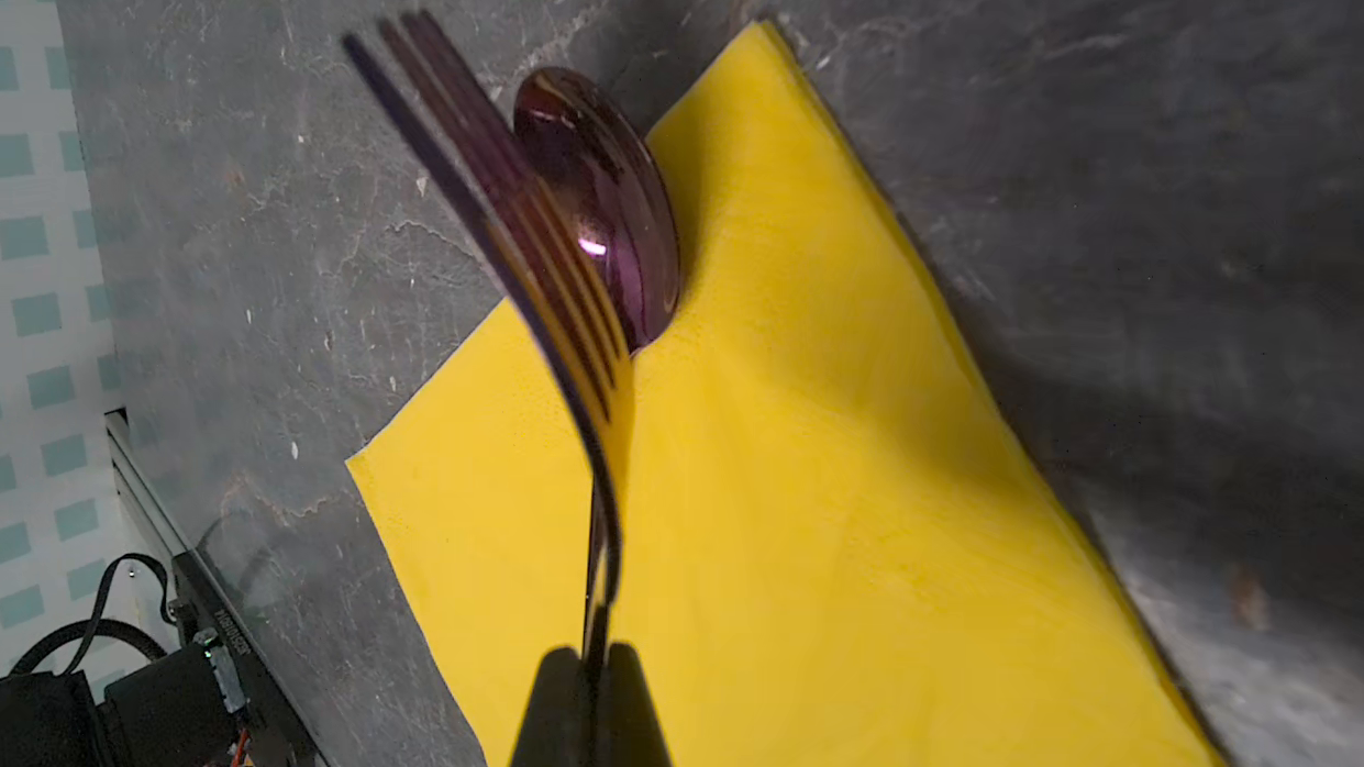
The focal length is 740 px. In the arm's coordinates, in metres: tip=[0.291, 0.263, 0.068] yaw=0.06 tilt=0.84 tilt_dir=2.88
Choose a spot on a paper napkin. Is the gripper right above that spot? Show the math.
Paper napkin: at (873, 562)
Spot straight below the gripper: (807, 533)
Error right in the image ≈ 0.012 m
Error up in the image ≈ 0.000 m
Image right, in the arm's axes = (cos(yaw), sin(yaw)) = (cos(0.06), sin(0.06)) = (0.998, 0.060)
Image up, in the arm's axes = (-sin(yaw), cos(yaw)) = (-0.060, 0.998)
Move = error right · image right + error up · image up = 0.012 · (0.998, 0.060) + 0.000 · (-0.060, 0.998) = (0.012, 0.001) m
Goal = tip + move = (0.291, 0.263) + (0.012, 0.001) = (0.303, 0.264) m
Length of the move = √(0.012² + 0.001²) = 0.012 m
Lined up (within 0.02 m)? 0.012 < 0.02, so yes
